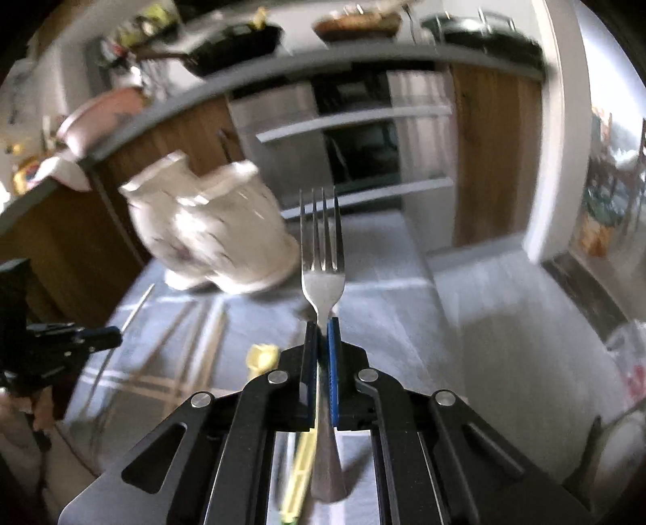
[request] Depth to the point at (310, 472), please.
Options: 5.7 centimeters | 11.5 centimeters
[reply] 11.5 centimeters
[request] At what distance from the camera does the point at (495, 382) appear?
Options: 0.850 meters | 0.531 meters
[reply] 0.531 meters
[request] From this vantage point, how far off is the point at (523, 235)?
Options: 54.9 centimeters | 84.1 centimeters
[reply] 84.1 centimeters
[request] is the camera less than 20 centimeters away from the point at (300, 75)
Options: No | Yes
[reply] No
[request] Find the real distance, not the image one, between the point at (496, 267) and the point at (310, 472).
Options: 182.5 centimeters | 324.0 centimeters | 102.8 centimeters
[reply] 102.8 centimeters
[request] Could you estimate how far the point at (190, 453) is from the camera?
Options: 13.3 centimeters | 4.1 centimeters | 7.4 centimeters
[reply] 4.1 centimeters
